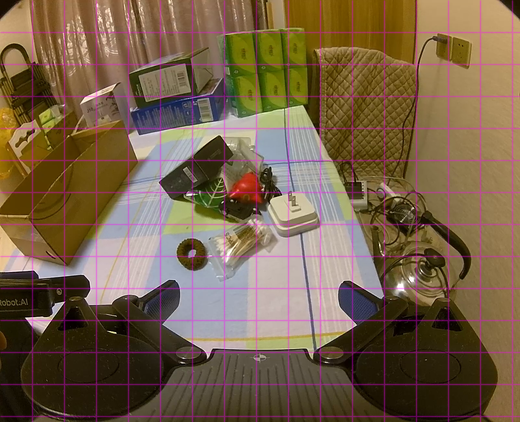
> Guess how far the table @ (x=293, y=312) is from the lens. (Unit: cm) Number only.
27.0
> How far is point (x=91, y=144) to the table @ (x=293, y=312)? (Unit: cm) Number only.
64.7
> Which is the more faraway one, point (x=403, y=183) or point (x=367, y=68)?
point (x=403, y=183)
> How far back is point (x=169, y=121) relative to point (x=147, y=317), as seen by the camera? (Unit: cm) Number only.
59.2
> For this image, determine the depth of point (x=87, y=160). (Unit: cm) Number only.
38.5
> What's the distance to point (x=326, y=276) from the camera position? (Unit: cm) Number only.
29.9
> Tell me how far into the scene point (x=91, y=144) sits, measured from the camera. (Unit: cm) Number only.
52.3
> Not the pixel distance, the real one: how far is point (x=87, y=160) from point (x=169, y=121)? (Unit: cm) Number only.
34.8
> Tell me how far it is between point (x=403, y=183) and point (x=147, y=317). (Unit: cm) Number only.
106.2
